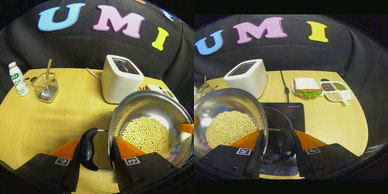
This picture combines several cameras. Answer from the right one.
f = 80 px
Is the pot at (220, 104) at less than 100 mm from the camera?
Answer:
no
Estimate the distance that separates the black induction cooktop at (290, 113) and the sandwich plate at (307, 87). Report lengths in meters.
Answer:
about 0.140 m
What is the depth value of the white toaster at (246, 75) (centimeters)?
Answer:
about 22.3 cm
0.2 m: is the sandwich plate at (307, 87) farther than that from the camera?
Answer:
yes
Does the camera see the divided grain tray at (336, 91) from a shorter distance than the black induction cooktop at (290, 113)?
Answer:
no
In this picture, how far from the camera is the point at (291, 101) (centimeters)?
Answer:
about 30.5 cm
